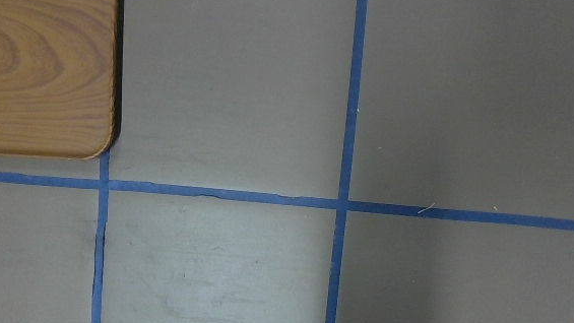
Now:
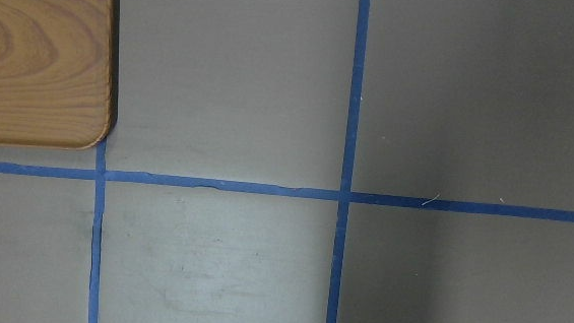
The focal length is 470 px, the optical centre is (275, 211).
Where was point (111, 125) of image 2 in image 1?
[114, 136]
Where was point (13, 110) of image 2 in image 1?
[19, 121]
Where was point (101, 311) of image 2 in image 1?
[103, 318]
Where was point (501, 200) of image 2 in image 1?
[495, 208]
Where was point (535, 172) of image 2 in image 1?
[528, 181]
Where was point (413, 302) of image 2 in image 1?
[410, 308]
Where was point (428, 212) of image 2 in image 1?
[424, 220]
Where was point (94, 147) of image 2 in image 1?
[98, 158]
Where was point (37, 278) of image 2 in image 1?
[40, 286]
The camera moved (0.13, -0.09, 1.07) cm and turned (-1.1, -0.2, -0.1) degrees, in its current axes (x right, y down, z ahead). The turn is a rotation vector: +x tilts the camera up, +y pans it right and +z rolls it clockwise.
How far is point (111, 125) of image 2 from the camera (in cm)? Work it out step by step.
In image 1: (114, 136)
Lens distortion: small
Without the rotation = (114, 136) rotated by (1.1, 0.2, 0.1) degrees = (115, 127)
Parallax in x = 115 - 111 = 4 px, too small to triangulate
Depth ≈ 45.8 cm
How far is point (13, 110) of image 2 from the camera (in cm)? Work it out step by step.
In image 1: (19, 121)
Lens distortion: small
Without the rotation = (19, 121) rotated by (1.1, 0.2, 0.1) degrees = (20, 111)
Parallax in x = 20 - 13 = 7 px, too small to triangulate
Depth ≈ 46.2 cm
